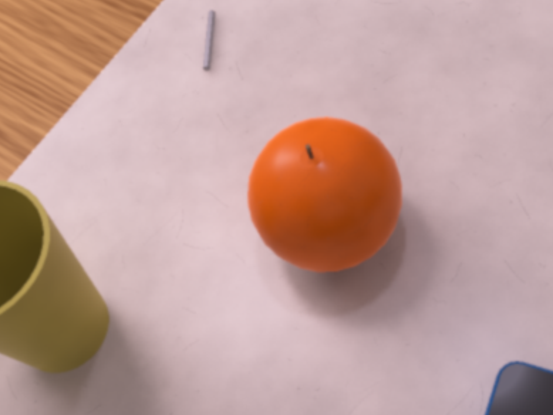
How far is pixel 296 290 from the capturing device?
19.20 inches

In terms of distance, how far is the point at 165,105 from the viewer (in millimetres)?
572

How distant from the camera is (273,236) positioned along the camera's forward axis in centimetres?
44.6

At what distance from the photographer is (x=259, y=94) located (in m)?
0.560

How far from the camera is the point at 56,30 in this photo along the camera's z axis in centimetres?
154.5

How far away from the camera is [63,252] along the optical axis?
1.427 ft

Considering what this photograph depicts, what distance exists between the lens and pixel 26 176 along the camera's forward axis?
0.569 metres

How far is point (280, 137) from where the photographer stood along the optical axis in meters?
0.455

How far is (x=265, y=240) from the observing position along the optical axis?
0.459m
